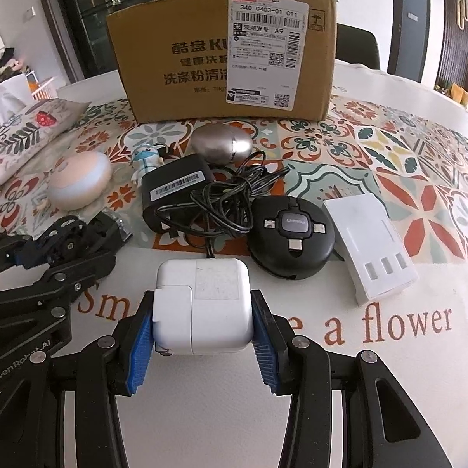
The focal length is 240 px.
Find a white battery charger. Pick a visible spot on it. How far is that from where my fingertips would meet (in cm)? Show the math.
Where the fingertips would meet: at (204, 301), depth ~ 12.9 cm
White battery charger: at (202, 312), depth ~ 9.8 cm
Forward = object depth - fingertip depth = 9.8 - 12.9 = -3.1 cm
Right of the fingertips ~ -0.1 cm
Down from the fingertips ~ -0.4 cm
Distance = sqrt(forward**2 + right**2 + down**2) = sqrt((-3.1)**2 + (-0.1)**2 + (-0.4)**2) = 3.1 cm
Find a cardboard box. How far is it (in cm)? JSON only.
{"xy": [170, 44], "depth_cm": 18.3}
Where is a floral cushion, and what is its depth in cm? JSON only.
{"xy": [27, 132], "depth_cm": 27.2}
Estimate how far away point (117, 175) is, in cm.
22.6
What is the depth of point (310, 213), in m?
0.13
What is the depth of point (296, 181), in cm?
18.6
